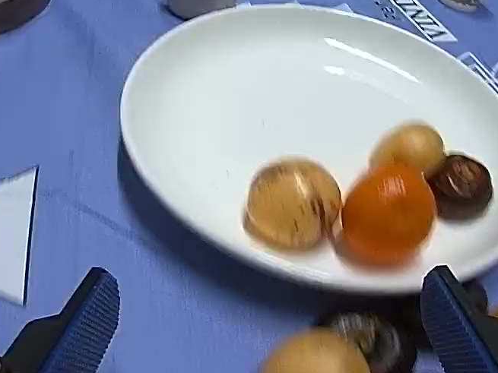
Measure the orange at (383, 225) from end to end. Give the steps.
Physical span ≈ 5.0 cm
Opposite edges: (369, 263), (408, 165)
Span in the image = √((408 - 369)² + (263 - 165)²) = 105 px
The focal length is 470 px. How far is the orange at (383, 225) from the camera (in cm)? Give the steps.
Depth = focal length × physical span / span in the image = 470 × 5.0 / 105 = 22.4 cm
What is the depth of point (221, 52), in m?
0.333
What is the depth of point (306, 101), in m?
0.324
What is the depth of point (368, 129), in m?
0.311
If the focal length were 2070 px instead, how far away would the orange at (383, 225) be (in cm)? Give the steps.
Depth = focal length × physical span / span in the image = 2070 × 5.0 / 105 = 98.6 cm
